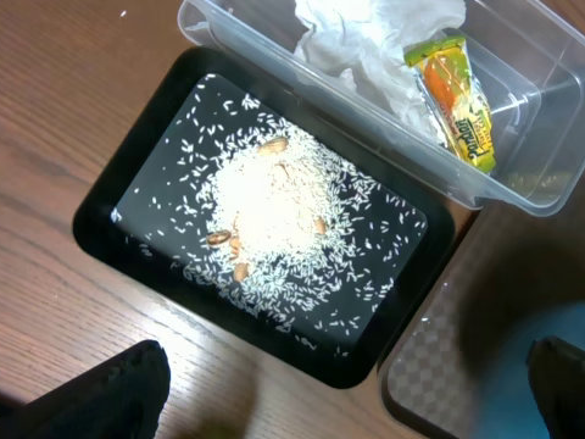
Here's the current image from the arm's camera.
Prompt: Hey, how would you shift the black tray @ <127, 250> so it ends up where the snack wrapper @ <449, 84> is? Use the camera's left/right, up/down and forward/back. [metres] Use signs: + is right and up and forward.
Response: +0.28, +0.14, +0.00

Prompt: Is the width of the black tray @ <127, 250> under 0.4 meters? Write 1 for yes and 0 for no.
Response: 1

